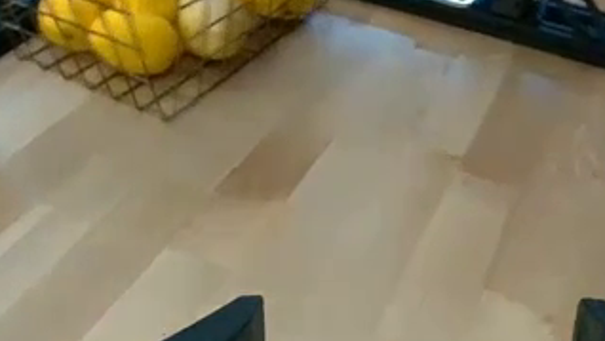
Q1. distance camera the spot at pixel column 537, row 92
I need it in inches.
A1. 20.5 in

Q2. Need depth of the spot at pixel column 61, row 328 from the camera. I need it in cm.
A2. 33.7 cm

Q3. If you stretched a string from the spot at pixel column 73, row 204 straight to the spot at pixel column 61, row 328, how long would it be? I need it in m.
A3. 0.097 m

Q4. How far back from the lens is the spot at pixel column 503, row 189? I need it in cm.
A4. 42.9 cm

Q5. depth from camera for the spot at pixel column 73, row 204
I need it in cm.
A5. 40.9 cm

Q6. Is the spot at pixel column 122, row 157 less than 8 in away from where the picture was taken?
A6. nope

